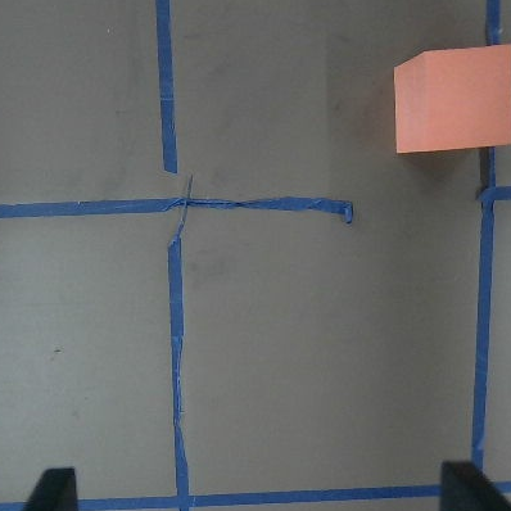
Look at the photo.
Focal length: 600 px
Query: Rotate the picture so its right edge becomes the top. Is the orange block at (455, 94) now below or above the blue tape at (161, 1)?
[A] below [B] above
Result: [B] above
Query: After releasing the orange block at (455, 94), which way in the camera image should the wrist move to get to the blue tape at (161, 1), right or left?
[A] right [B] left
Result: [B] left
